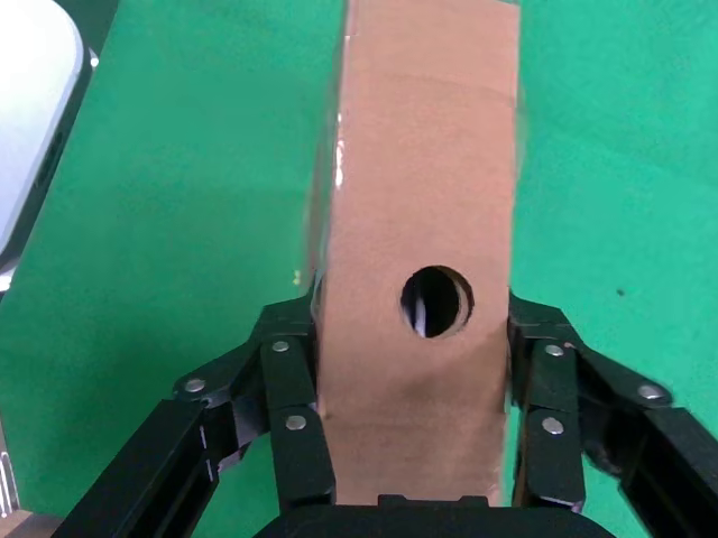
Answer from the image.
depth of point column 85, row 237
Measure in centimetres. Roughly 35.8 cm.
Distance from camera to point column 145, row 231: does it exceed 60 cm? No.
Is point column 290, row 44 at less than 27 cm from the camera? No.
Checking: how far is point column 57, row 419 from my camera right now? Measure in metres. Roughly 0.340 m.
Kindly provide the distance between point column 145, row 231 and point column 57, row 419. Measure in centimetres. Roughly 14.2 cm.
